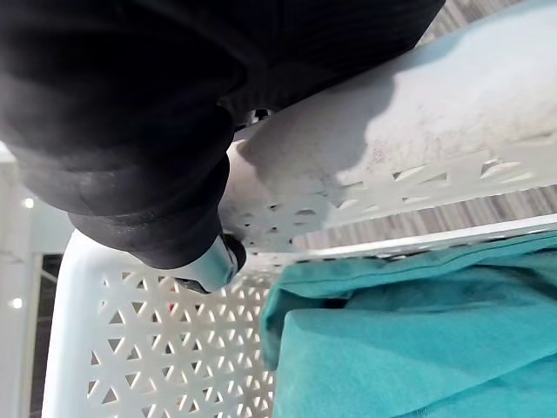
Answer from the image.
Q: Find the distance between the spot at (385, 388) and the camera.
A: 11.4 cm
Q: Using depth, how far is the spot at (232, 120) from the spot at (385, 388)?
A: 12.4 cm
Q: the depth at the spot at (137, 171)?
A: 4.7 cm
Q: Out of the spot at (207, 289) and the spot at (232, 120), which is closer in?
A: the spot at (232, 120)
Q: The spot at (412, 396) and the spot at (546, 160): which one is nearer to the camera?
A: the spot at (546, 160)
